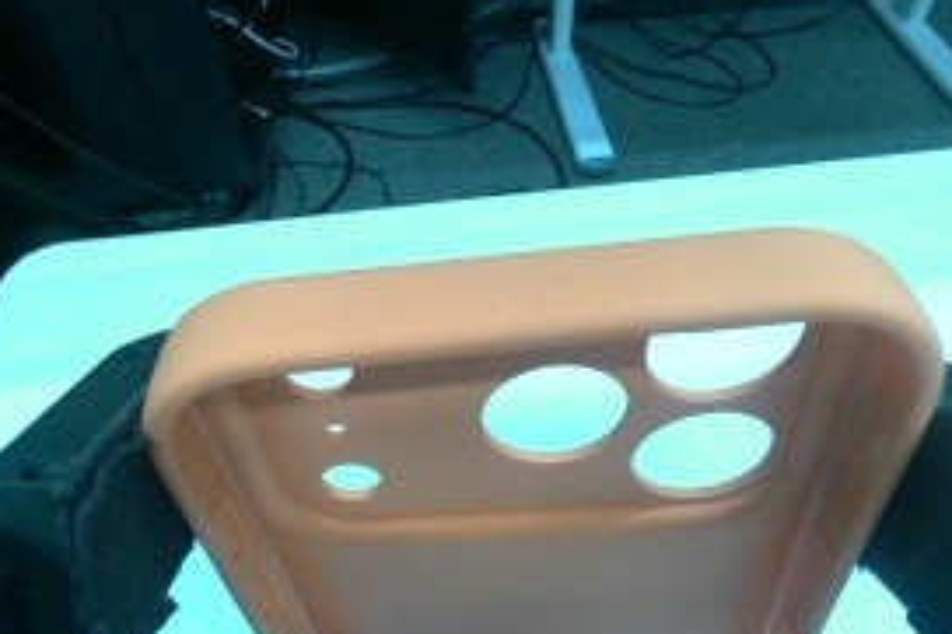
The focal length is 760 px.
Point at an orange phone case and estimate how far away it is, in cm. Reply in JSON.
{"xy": [505, 579], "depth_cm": 9.6}
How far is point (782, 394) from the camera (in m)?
0.08
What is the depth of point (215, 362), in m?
0.07
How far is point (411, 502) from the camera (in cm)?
8.9
